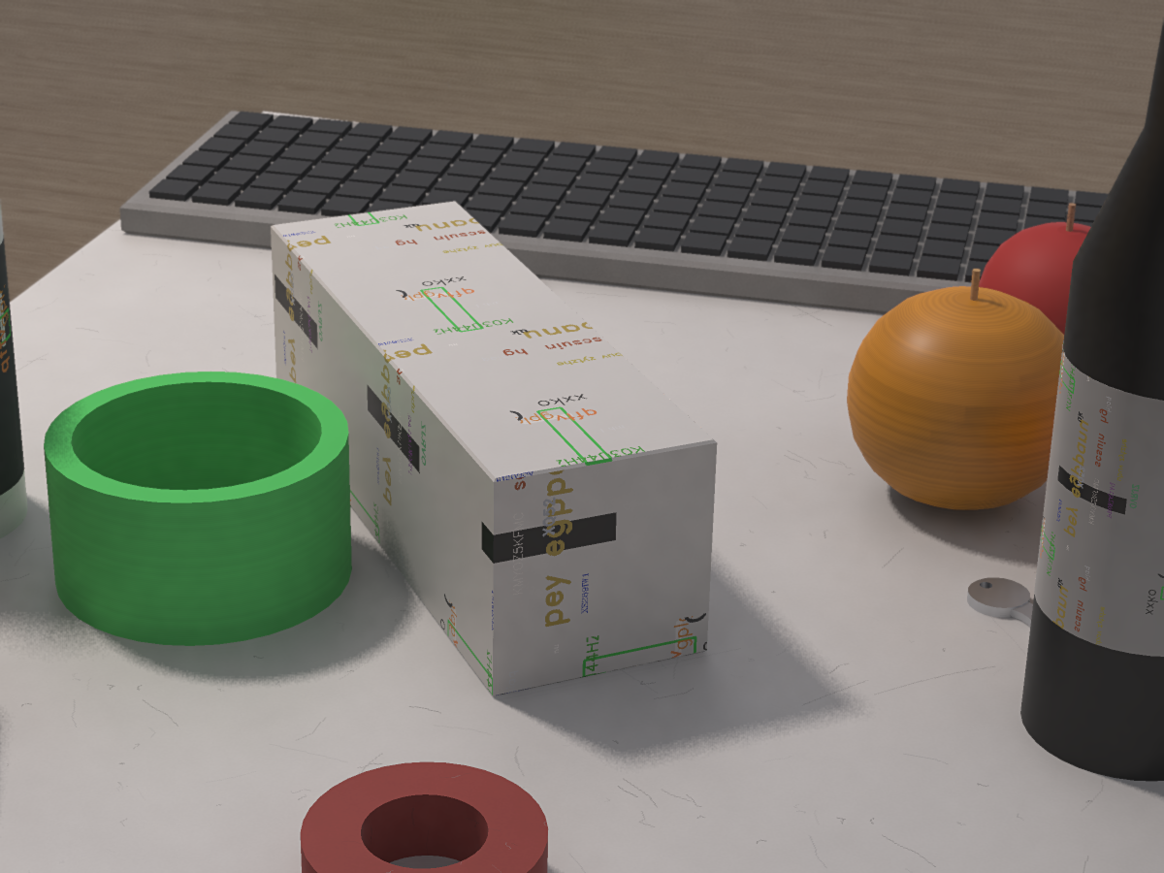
How far away does the keyboard at column 608, row 209 sit from the point where this was shot? (Unit: centimetres) Leave out the unit. 101.8
Tell me the distance between the camera and the box at column 500, row 446. (Unit: centimetres) Leave out the unit. 69.2
i need the depth for the spot at pixel column 897, row 323
(Unit: centimetres) Leave out the unit. 79.5
Let me know the depth of the spot at pixel column 274, row 77. (Unit: centimetres) Leave out the unit. 325.1
Now find how far the spot at pixel column 385, row 260 is from the box at column 500, row 446. (Unit: centimetres) Leave out the unit. 14.6
Find which of the spot at pixel column 570, row 366 and the spot at pixel column 336, row 804 lies farther from the camera. spot at pixel column 570, row 366
Estimate the camera's range to the spot at pixel column 385, row 260. (Unit: centimetres) Leave out the unit. 81.8
what depth is the spot at pixel column 824, row 553 at
(Unit: centimetres) Leave out the unit. 78.7
